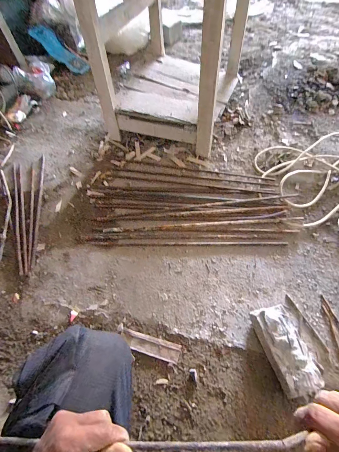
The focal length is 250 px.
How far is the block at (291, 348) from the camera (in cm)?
57.9
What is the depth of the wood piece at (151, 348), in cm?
62.7
